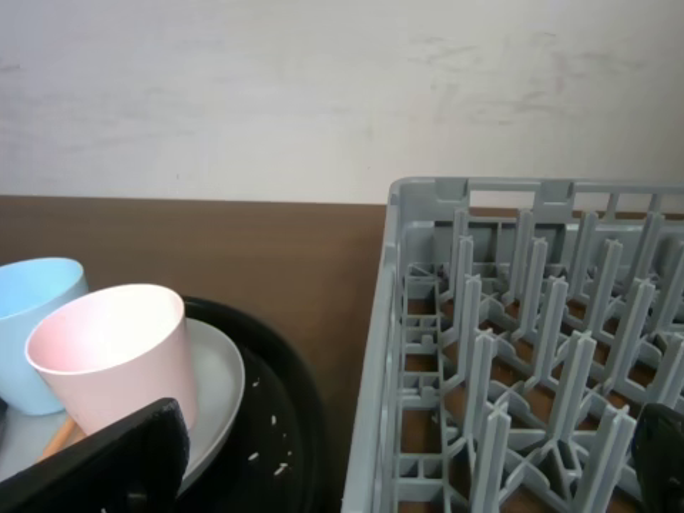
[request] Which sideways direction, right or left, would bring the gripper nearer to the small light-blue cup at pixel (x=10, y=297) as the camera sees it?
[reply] Left
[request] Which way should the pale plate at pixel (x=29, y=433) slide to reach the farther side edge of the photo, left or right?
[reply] Right
